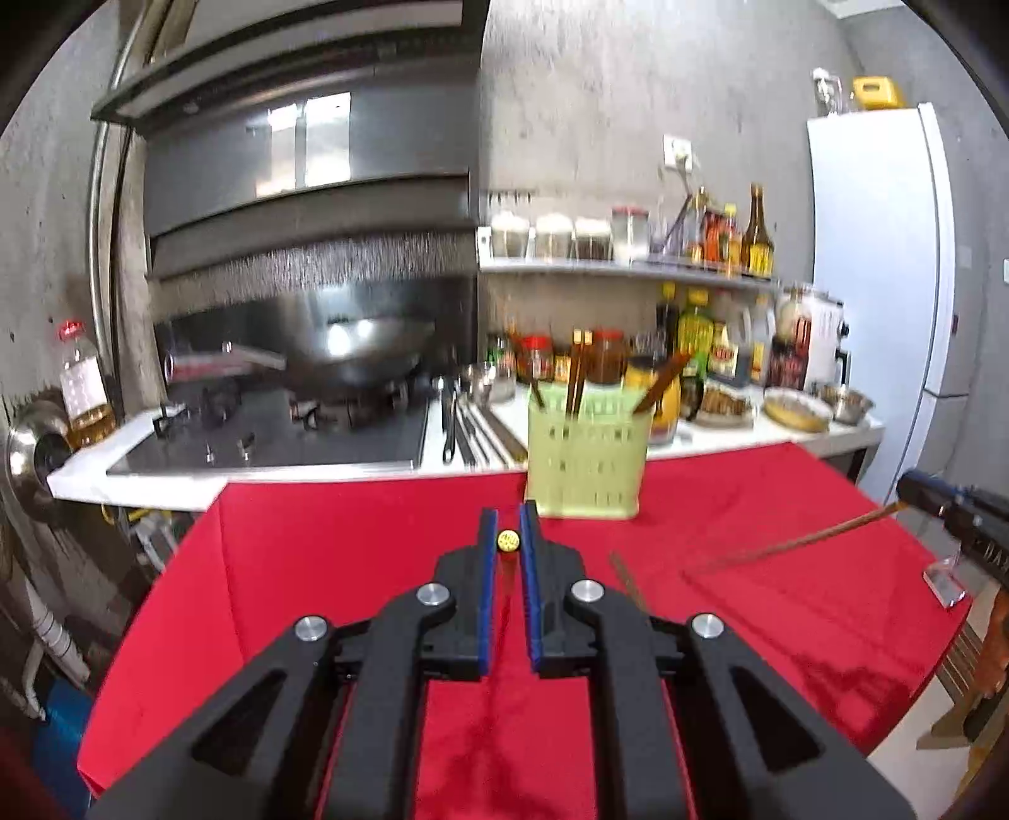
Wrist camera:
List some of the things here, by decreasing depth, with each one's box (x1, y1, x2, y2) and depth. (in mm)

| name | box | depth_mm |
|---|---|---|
| glass jar | [586, 329, 627, 385] | 872 |
| glass jar | [518, 335, 554, 384] | 869 |
| stainless steel bowl | [463, 363, 516, 404] | 796 |
| brown glass bottle | [741, 184, 774, 278] | 760 |
| glass jar | [611, 206, 650, 264] | 754 |
| black gas stove | [108, 378, 430, 475] | 670 |
| black wok | [164, 318, 435, 400] | 546 |
| light green plastic basket | [525, 385, 651, 519] | 425 |

